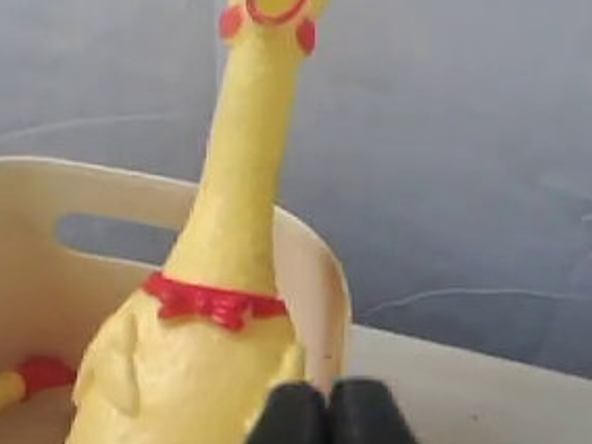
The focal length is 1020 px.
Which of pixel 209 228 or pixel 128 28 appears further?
pixel 128 28

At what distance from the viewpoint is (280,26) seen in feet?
1.069

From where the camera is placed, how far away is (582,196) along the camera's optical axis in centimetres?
61.6

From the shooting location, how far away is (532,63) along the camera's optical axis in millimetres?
555

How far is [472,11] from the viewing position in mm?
541

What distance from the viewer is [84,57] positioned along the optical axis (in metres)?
0.647

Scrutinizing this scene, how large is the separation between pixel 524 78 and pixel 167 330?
1.003 feet

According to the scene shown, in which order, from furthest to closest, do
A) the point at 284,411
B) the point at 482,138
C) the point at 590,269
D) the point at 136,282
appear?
the point at 590,269, the point at 482,138, the point at 136,282, the point at 284,411

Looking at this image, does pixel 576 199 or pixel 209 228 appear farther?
pixel 576 199

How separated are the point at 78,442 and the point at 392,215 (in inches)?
14.46

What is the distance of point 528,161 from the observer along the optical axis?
23.91 inches

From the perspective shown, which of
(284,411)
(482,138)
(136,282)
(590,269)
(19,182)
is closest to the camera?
(284,411)

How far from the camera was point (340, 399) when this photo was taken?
111 millimetres

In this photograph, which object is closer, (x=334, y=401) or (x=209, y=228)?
(x=334, y=401)

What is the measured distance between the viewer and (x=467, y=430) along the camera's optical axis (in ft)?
1.683

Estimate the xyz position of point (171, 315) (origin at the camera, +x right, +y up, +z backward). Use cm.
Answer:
(-4.0, -3.0, -33.4)

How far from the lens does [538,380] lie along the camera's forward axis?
1.763 ft

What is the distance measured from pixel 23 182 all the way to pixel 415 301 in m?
0.382

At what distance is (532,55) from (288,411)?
474 mm

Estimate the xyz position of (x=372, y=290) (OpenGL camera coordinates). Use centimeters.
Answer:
(5.5, -4.9, -73.9)

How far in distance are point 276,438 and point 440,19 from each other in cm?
47.5

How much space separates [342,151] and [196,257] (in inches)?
12.45

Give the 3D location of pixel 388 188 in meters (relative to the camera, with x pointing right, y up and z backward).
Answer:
(0.060, 0.022, -0.658)
